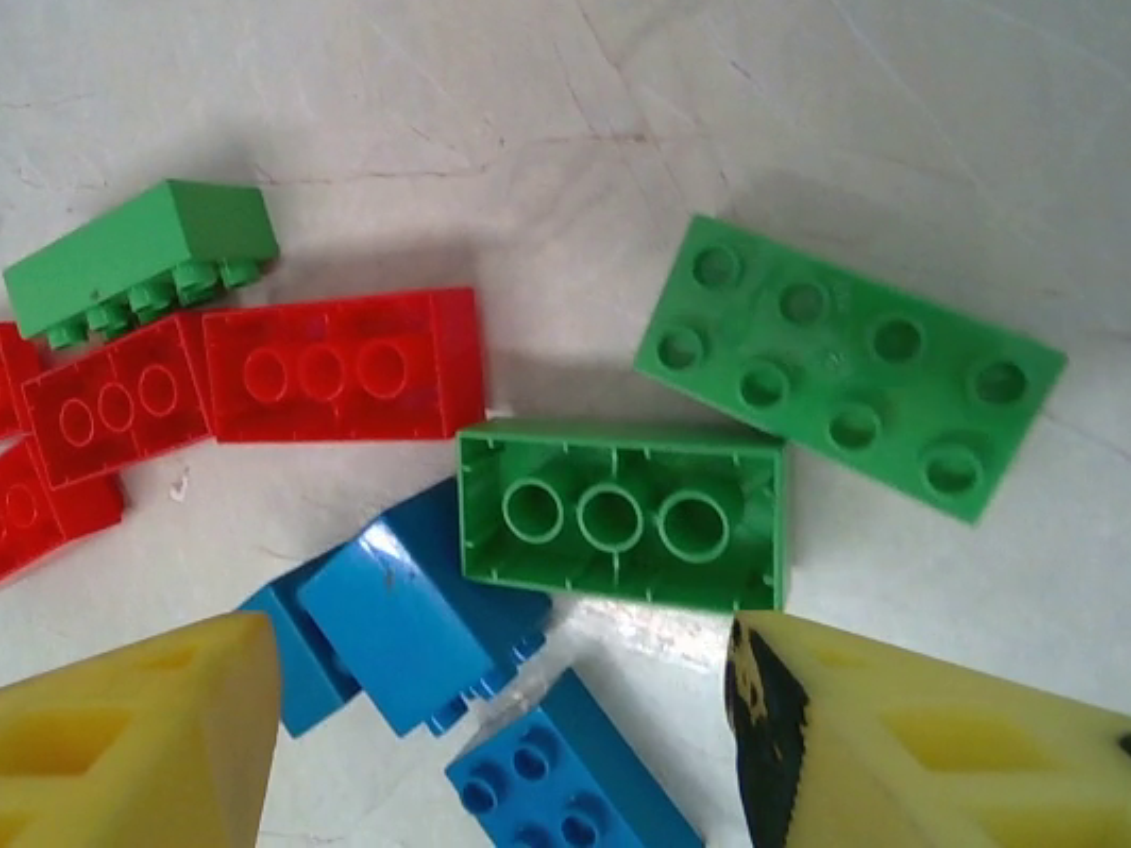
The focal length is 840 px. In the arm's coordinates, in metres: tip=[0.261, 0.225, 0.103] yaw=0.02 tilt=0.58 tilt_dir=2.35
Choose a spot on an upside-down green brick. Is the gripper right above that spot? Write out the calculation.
Upside-down green brick: at (623, 513)
Where the gripper would land: (652, 509)
Gap right in the picture ≈ -0.007 m
Gap up in the picture ≈ -0.003 m
Picture right, in the arm's axes = (cos(yaw), sin(yaw)) = (cos(0.02), sin(0.02)) = (1.000, 0.020)
Picture up, in the arm's axes = (-sin(yaw), cos(yaw)) = (-0.020, 1.000)
Move = gap right * picture right + gap up * picture up = -0.007 * (1.000, 0.020) + (-0.003) * (-0.020, 1.000) = (-0.007, -0.003) m
New position = tip + move = (0.261, 0.225) + (-0.007, -0.003) = (0.254, 0.222) m
Length of the move = sqrt((-0.007)^2 + (-0.003)^2) = 0.008 m
Lined up (within 0.02 m)? 0.008 < 0.02, so yes
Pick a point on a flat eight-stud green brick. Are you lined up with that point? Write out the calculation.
Flat eight-stud green brick: at (849, 362)
Where the gripper would land: (652, 509)
Gap right in the picture ≈ 0.035 m
Gap up in the picture ≈ 0.028 m
Picture right, in the arm's axes = (cos(yaw), sin(yaw)) = (cos(0.02), sin(0.02)) = (1.000, 0.020)
Picture up, in the arm's axes = (-sin(yaw), cos(yaw)) = (-0.020, 1.000)
Move = gap right * picture right + gap up * picture up = 0.035 * (1.000, 0.020) + 0.028 * (-0.020, 1.000) = (0.034, 0.029) m
New position = tip + move = (0.261, 0.225) + (0.034, 0.029) = (0.295, 0.254) m
Length of the move = sqrt(0.034^2 + 0.029^2) = 0.045 m
Lined up (within 0.02 m)? 0.045 >= 0.02, so no
